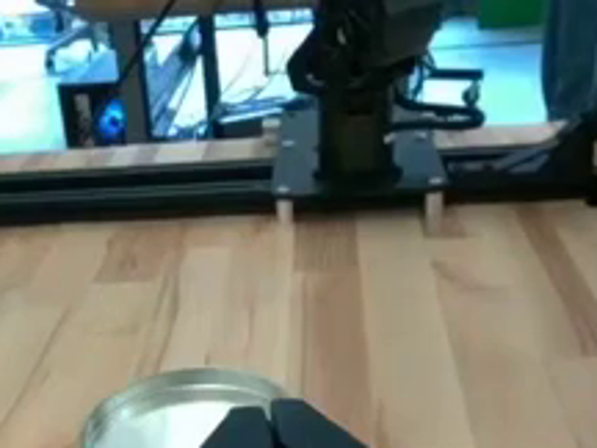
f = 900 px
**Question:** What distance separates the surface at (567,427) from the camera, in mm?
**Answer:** 420

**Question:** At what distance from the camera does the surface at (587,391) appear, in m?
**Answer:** 0.446

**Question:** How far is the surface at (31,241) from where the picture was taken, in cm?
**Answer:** 65.1

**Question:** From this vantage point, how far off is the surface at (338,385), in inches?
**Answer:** 18.0

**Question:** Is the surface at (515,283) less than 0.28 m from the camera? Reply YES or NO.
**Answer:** NO

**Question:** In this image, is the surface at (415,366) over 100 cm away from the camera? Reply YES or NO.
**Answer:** NO

